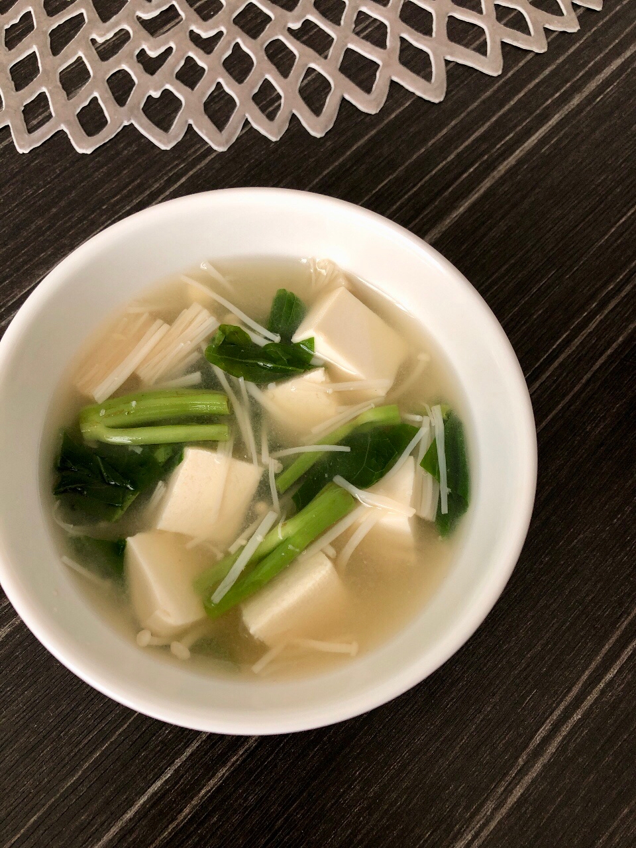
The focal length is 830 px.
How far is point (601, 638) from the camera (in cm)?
20.3
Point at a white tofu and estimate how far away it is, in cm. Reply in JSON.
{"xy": [353, 340], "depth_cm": 20.6}
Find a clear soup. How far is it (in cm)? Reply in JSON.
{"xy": [367, 564], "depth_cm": 20.4}
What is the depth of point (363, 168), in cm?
22.8
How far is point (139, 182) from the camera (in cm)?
22.6
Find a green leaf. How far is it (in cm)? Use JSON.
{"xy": [108, 477], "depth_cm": 20.0}
